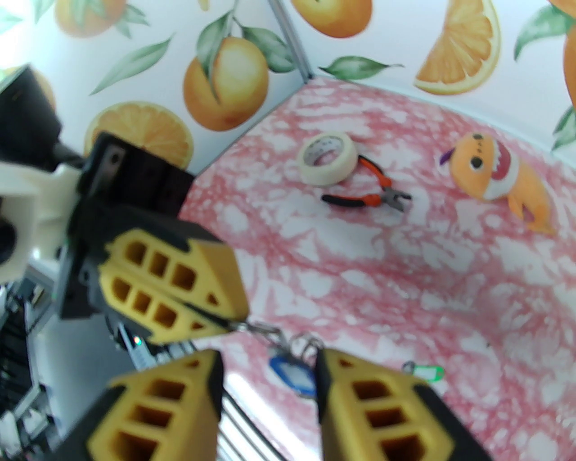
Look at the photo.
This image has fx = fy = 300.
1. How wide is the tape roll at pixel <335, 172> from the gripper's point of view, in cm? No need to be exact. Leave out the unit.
11
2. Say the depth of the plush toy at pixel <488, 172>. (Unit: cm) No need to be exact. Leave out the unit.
34
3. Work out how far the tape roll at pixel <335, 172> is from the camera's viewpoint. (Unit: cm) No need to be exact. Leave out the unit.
53
